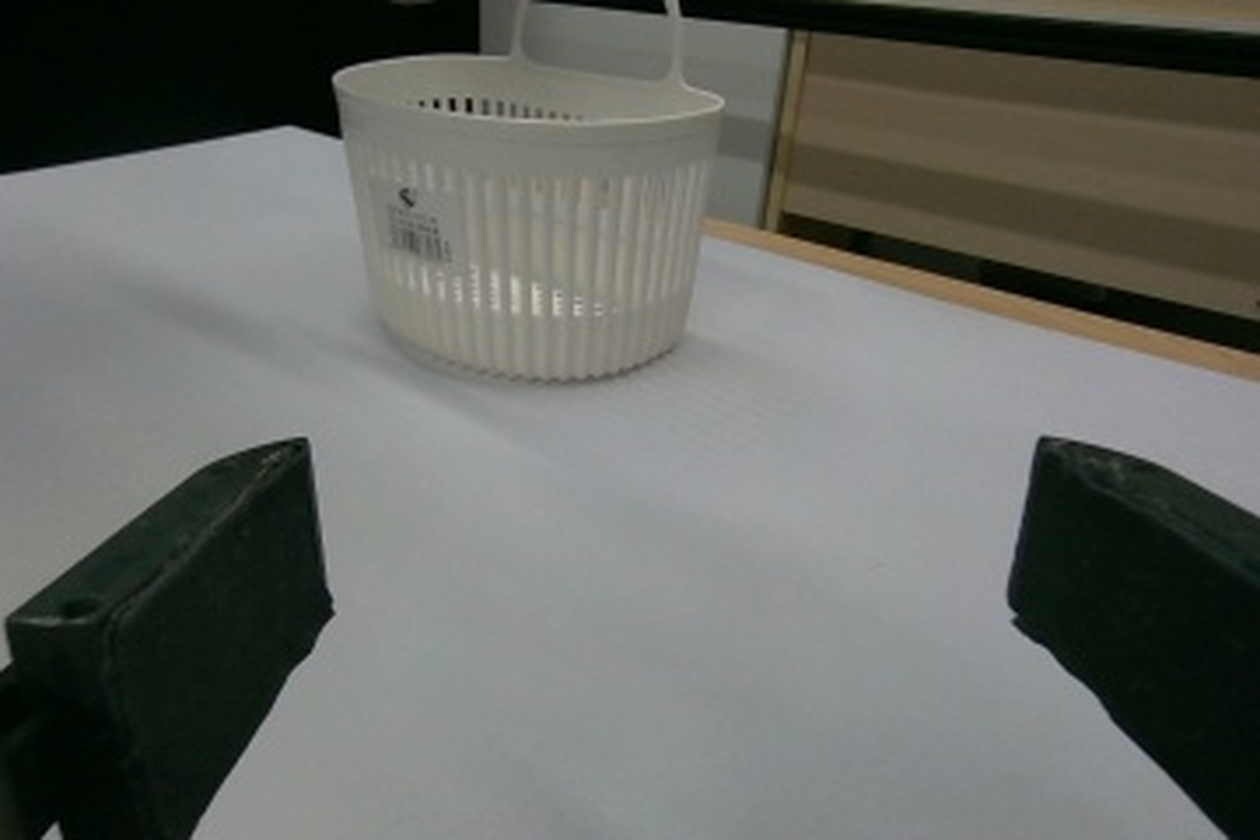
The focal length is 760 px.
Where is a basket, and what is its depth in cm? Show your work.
Pixel: (537, 218)
Edges: (355, 190), (708, 190)
Apparent span = 708 - 355 = 353 px
True span ≈ 13.7 cm
Depth = focal length · true span / apparent span = 760 · 13.7 / 353 = 29.5 cm
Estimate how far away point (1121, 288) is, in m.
1.24
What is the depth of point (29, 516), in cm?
22.7
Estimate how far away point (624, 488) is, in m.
0.25
